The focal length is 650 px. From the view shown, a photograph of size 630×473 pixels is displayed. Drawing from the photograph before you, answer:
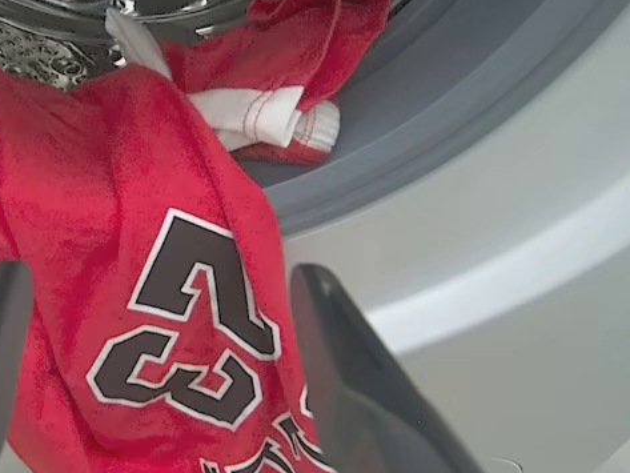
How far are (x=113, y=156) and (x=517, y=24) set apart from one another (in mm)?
139

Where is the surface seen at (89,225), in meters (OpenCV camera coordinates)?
(-0.077, -0.004, 0.218)

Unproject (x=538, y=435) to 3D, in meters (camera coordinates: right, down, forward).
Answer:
(0.113, 0.103, 0.371)

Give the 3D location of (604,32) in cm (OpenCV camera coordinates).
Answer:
(8.8, -6.3, 22.1)

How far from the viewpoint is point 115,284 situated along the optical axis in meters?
0.225

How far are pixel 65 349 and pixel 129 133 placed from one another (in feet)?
0.284

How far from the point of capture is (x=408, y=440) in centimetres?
7.7

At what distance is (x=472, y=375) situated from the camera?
0.308 meters

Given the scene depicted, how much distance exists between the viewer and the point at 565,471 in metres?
0.416

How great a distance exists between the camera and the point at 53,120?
0.735 feet

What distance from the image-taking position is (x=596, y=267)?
28.3 cm

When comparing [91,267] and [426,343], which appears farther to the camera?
[426,343]

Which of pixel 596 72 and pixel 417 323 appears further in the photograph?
pixel 417 323

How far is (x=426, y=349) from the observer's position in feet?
0.961

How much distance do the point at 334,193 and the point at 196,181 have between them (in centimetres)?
5.0

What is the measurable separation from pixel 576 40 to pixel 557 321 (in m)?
0.123

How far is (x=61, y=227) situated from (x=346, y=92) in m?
0.119

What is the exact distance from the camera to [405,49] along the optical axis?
0.835ft

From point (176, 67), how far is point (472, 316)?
0.164 meters

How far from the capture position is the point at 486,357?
0.988 ft
